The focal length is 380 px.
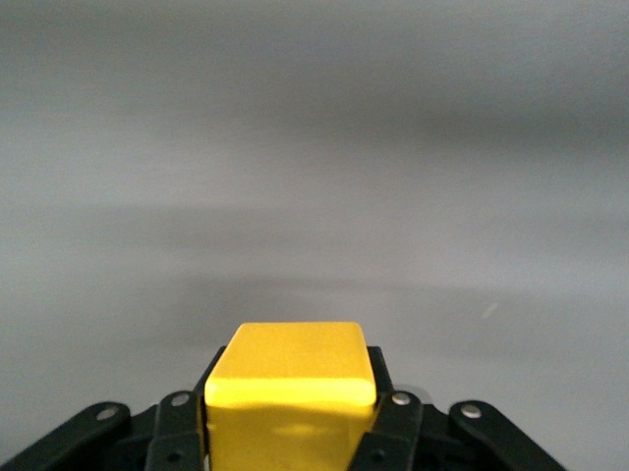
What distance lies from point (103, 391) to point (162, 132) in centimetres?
21.7

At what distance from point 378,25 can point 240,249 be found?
0.183m

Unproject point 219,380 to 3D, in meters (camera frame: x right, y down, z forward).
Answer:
(-0.028, 0.041, 0.108)

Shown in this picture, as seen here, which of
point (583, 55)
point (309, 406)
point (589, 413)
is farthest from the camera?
point (589, 413)

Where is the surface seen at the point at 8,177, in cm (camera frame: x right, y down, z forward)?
(-23.2, -4.5, 28.3)

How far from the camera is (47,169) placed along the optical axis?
11.04 inches

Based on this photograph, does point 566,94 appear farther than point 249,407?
Yes

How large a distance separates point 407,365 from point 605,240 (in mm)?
168

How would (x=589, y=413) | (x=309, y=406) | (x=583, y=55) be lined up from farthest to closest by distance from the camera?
(x=589, y=413) → (x=583, y=55) → (x=309, y=406)

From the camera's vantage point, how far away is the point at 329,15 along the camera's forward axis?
25.1cm

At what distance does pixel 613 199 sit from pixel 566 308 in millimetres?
84

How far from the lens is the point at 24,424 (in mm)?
323

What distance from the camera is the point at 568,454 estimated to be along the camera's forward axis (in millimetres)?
299

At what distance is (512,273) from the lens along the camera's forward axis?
0.275 metres

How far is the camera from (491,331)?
0.284m

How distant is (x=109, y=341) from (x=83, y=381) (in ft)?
0.147

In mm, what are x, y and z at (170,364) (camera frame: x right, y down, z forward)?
(-118, 103, 304)

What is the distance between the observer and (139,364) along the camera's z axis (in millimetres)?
306

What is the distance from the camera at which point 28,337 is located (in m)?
0.307

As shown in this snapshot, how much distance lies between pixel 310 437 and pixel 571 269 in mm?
251

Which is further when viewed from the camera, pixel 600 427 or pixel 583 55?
pixel 600 427

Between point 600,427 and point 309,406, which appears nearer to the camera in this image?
point 309,406

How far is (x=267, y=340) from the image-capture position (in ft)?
0.435
